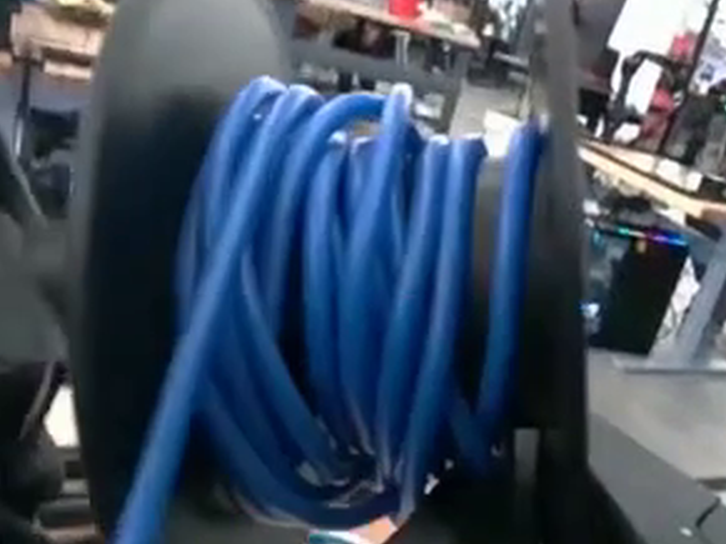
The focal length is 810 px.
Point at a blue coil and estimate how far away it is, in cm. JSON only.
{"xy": [328, 230], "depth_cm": 9.3}
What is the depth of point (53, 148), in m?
2.176
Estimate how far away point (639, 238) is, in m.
3.295
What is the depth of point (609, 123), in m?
3.747
